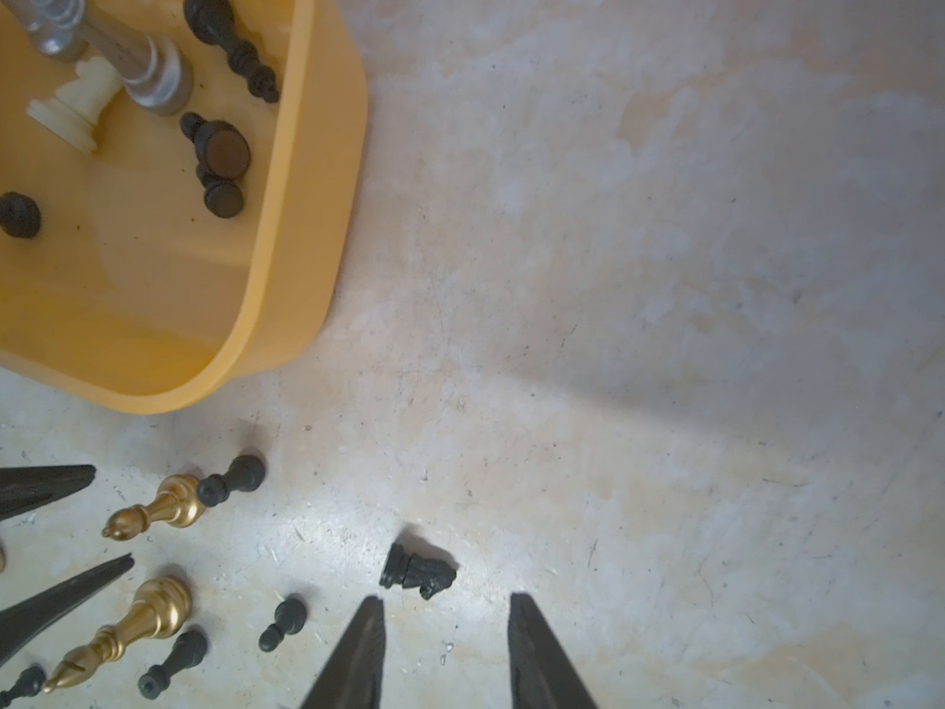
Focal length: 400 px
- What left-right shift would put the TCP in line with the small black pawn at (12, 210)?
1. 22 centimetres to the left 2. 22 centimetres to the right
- 1
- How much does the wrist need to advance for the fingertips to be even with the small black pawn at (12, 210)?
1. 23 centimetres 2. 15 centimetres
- 2
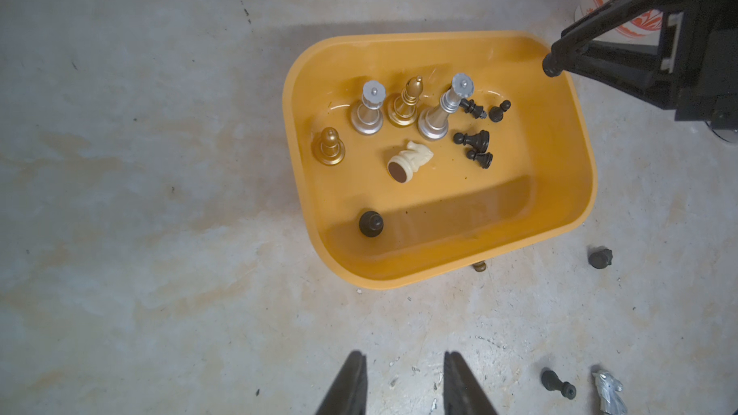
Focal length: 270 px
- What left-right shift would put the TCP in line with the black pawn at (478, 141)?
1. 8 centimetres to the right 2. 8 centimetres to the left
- 1
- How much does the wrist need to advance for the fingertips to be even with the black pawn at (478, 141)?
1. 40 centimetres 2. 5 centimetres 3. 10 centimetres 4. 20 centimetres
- 4
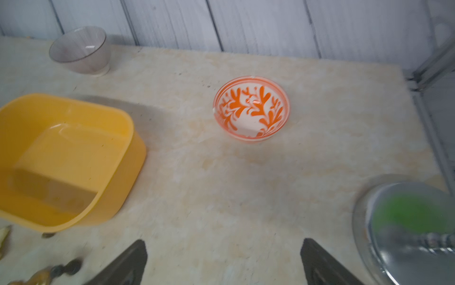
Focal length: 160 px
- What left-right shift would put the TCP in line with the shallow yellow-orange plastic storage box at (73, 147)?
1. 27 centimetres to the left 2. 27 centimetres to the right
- 1
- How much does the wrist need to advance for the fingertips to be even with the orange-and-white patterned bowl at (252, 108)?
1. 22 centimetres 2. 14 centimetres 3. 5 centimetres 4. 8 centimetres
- 1
